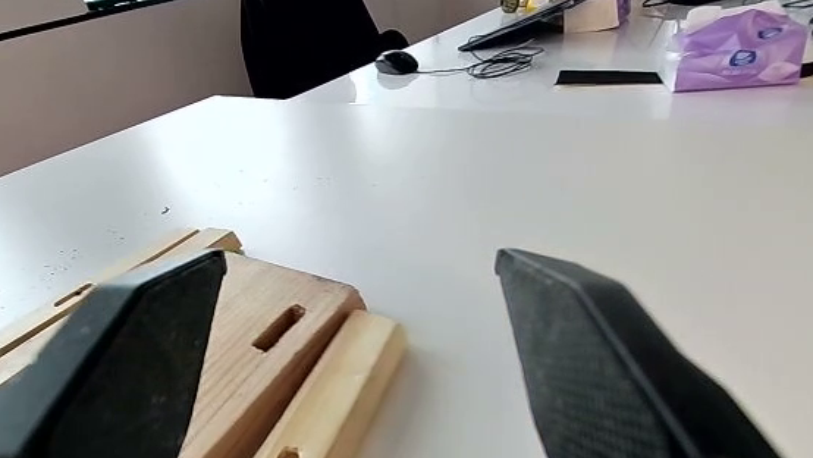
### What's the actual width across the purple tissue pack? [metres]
0.078 metres, roughly.

